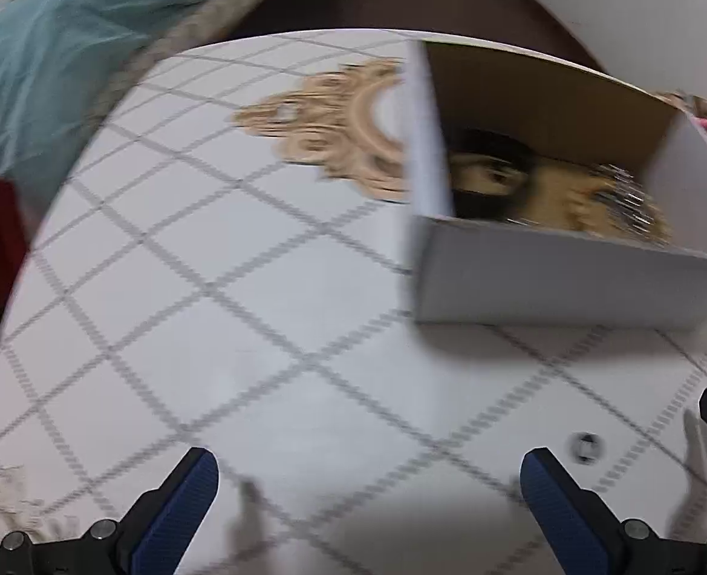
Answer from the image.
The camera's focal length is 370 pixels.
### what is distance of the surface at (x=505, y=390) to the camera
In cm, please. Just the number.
13.8

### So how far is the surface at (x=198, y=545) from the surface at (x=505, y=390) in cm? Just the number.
14.2

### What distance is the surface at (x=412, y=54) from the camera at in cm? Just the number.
13.7

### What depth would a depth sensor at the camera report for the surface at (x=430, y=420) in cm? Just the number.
13.4

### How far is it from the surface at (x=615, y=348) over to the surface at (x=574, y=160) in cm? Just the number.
12.1

